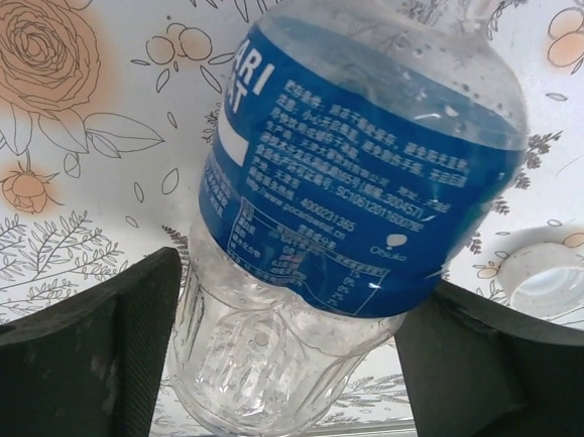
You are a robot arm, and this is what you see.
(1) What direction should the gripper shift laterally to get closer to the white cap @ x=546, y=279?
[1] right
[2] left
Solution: 1
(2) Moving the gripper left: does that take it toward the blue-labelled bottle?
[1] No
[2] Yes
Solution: 1
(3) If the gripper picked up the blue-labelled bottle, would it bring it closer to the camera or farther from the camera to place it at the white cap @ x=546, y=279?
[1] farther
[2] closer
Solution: 1
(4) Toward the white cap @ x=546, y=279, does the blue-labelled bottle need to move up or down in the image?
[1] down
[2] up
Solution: 1
